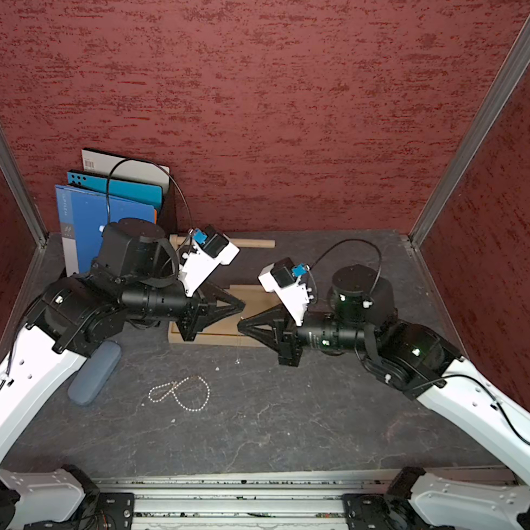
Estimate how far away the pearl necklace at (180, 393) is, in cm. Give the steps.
Edge pixels: (149, 393), (212, 393)
Actual size ≈ 14.5 cm
Apparent size = 212 − 149 = 63 px
Focal length ≈ 390 px
Distance from the camera = focal length × actual size / apparent size = 390 × 14.5 / 63 = 89.8 cm
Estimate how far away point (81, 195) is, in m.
0.895
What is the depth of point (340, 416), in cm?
88.4
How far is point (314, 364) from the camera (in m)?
0.964
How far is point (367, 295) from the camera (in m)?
0.472
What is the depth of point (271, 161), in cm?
106.0
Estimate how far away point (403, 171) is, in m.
1.088
